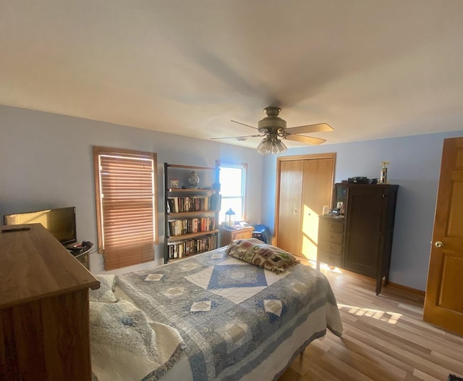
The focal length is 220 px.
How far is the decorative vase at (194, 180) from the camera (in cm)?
351.6
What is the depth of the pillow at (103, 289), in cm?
135.8
